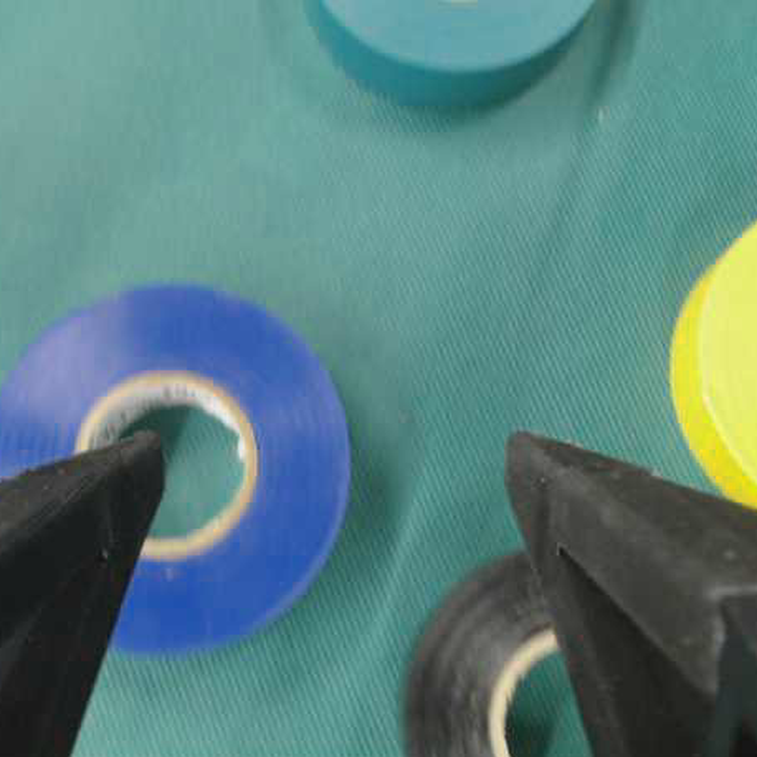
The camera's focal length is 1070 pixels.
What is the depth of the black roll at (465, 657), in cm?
20.6
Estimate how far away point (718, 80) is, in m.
0.249
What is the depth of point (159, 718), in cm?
21.9
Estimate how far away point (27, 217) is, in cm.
23.8
